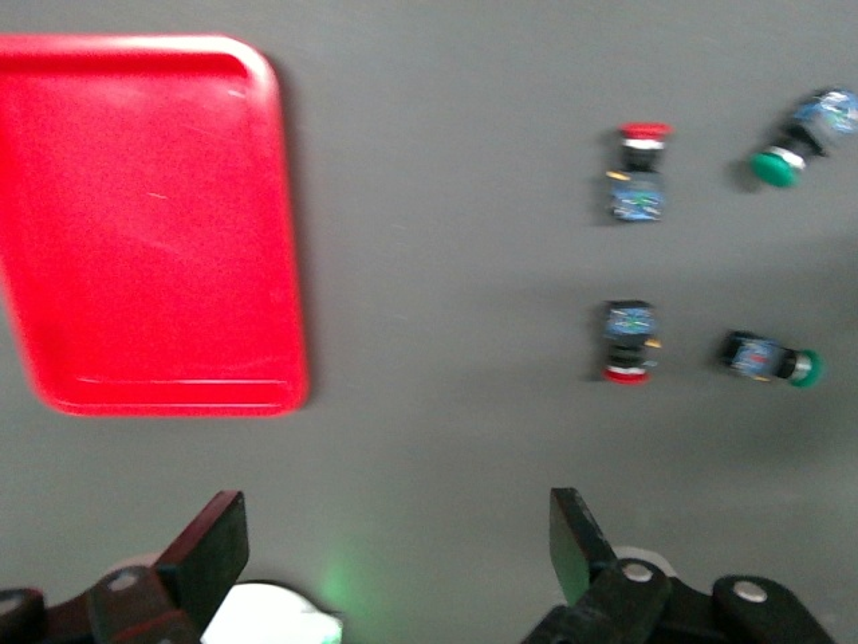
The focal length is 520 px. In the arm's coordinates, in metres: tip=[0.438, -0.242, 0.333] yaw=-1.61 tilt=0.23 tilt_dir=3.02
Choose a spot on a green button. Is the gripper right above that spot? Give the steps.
Green button: pixel (767, 164)
Going straight down, the gripper lands at: (428, 281)
Gap right in the image ≈ 0.283 m
Gap up in the image ≈ 0.102 m
Image right, in the arm's axes = (cos(yaw), sin(yaw)) = (cos(-1.61), sin(-1.61)) = (-0.039, -0.999)
Image up, in the arm's axes = (-sin(yaw), cos(yaw)) = (0.999, -0.039)
Move = gap right × image right + gap up × image up = 0.283 × (-0.039, -0.999) + 0.102 × (0.999, -0.039) = (0.091, -0.287) m
New position = tip + move = (0.438, -0.242) + (0.091, -0.287) = (0.529, -0.529) m
Length of the move = √(0.091² + (-0.287)²) = 0.301 m
Lined up (within 0.02 m)? 0.301 ≥ 0.02, so no
